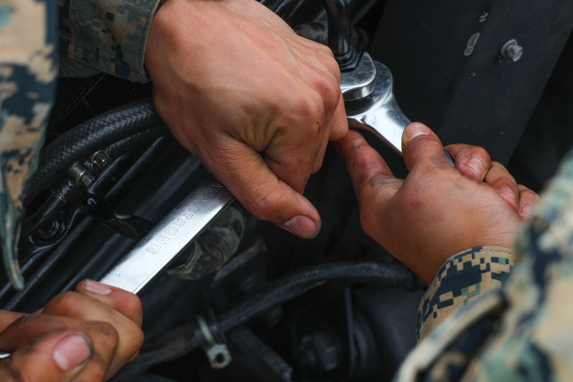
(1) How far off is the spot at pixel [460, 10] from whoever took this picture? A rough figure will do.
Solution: About 554 millimeters.
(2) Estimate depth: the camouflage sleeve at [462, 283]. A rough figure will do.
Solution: About 424 millimeters.
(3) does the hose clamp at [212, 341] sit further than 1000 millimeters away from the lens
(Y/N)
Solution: N.
